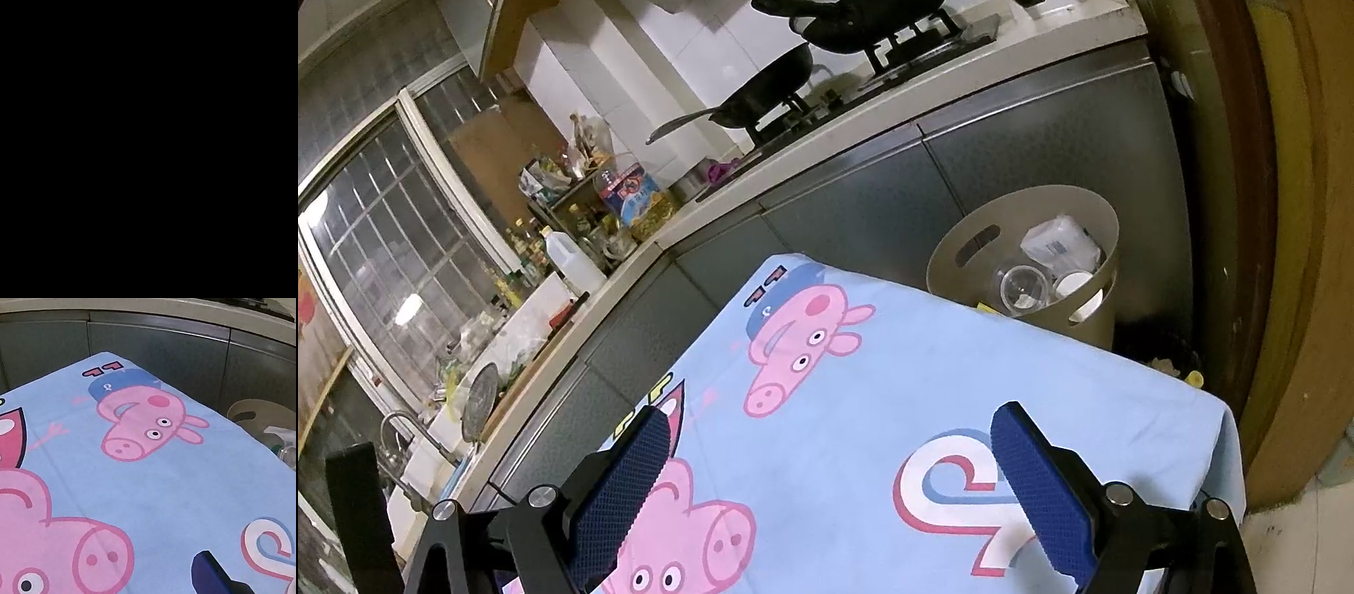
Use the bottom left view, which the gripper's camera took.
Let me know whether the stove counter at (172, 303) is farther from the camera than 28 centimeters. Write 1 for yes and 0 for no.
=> 1
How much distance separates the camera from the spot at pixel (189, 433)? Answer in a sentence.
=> The camera's distance to the spot at pixel (189, 433) comes out to 38.3 centimeters.
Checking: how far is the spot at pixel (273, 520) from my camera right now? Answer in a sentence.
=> From the lens, the spot at pixel (273, 520) is about 29.1 centimeters away.
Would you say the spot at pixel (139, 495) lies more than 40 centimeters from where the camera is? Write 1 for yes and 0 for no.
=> 0
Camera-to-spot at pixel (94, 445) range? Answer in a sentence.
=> From the lens, the spot at pixel (94, 445) is about 35.1 centimeters away.
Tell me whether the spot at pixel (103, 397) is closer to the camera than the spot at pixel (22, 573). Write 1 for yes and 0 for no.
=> 0
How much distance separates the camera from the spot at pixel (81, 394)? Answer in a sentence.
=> The spot at pixel (81, 394) lies at roughly 43.9 centimeters from the camera.
